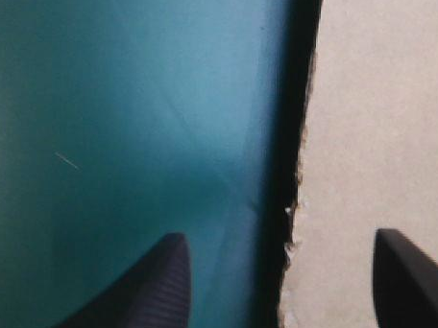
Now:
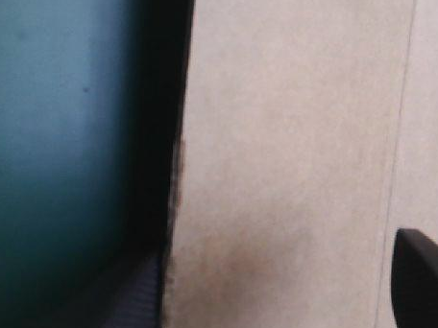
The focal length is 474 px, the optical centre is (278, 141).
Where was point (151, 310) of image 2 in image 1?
on the gripper
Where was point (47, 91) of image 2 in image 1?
[226, 17]
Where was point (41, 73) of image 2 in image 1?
[224, 7]
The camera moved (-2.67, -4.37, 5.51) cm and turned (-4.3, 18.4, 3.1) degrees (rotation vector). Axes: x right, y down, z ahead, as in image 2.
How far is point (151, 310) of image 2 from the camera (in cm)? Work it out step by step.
Match in image 1: it moves with the camera, so can't triangulate
Depth by eye ~ 10.2 cm
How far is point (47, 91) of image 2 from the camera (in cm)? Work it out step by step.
Match in image 1: (226, 17)
Lens distortion: small
Without the rotation = (226, 17) rotated by (4.3, -18.4, -3.1) degrees = (48, -29)
Disparity in y = -29 - 91 = -120 px
Pixels from centre = -29 - 141 = -170 px
Depth = (focal length * move down - pixels from centre * move ahead) / disparity = (474 * (-4.37) - (-170) * 5.51) / (-120) = (-2071.38 - (-936.7)) / (-120) = -1134.68 / (-120) = 9.5 cm
